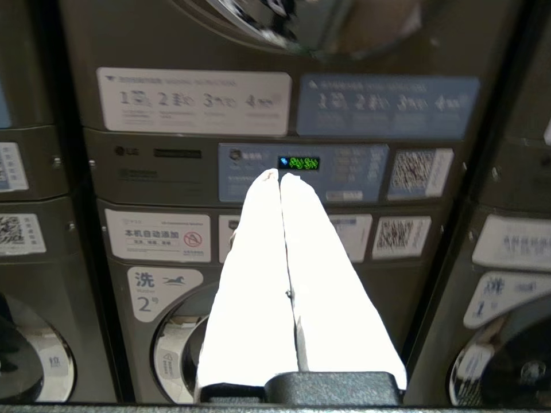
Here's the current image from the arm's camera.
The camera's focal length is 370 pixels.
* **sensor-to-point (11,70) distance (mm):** 529
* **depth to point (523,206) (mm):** 711
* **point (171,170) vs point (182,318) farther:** point (182,318)
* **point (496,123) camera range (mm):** 677
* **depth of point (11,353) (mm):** 808
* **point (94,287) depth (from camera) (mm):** 773
